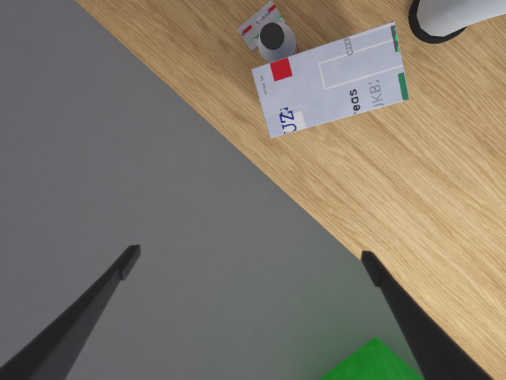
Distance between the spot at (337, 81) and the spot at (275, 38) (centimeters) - 10.6 cm
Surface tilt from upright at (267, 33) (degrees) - 90 deg
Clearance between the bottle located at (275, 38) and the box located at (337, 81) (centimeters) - 1.0 cm
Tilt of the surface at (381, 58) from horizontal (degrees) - 0 deg
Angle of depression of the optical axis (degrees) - 72 deg
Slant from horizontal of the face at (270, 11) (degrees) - 0 deg
